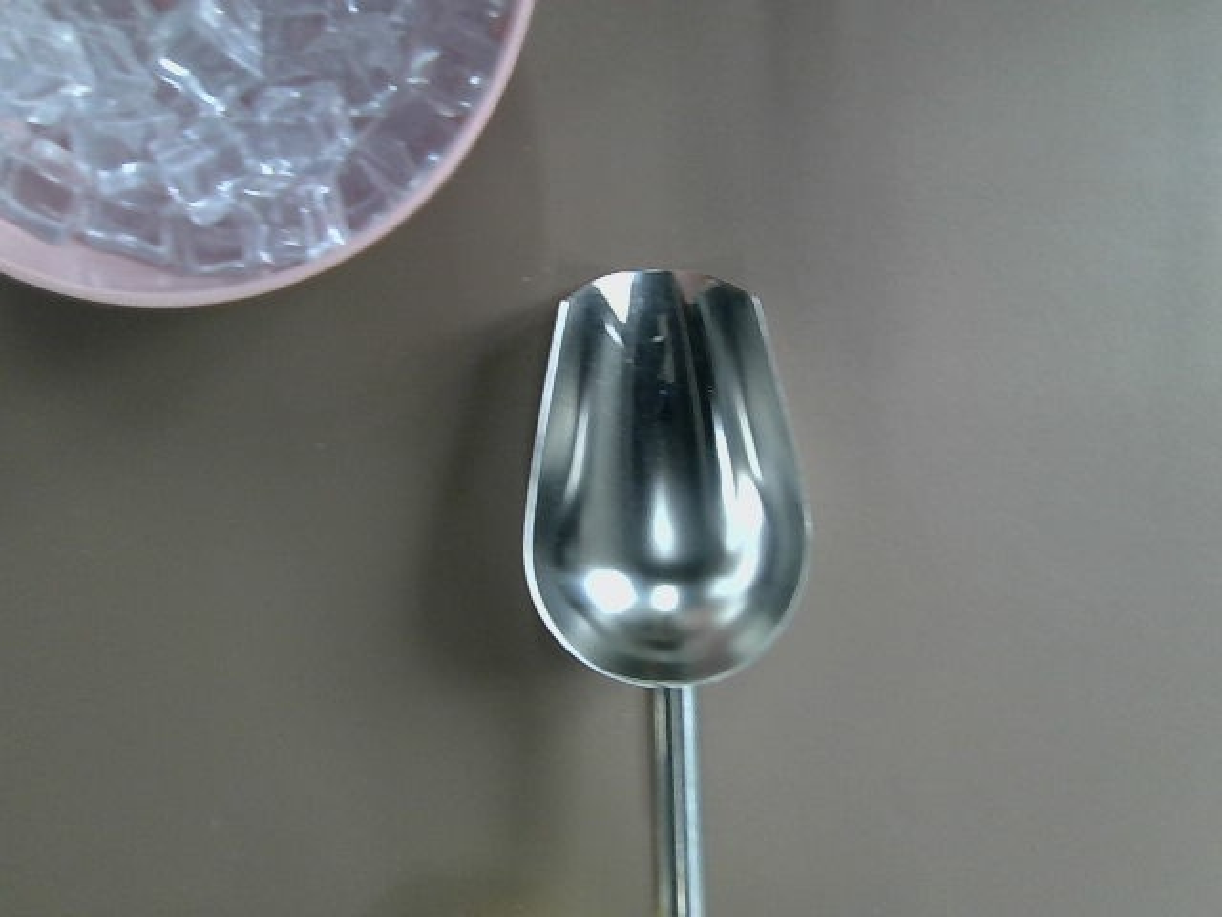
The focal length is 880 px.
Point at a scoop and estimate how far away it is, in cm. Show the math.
Pixel: (669, 526)
Edge pixels: (529, 581), (793, 604)
Size in the image = √((793 - 529)² + (604 - 581)²) = 265 px
True size ≈ 9.5 cm
Depth = focal length · true size / size in the image = 880 · 9.5 / 265 = 31.5 cm
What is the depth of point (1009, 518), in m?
0.352
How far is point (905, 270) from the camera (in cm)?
33.7
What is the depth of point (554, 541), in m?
0.309
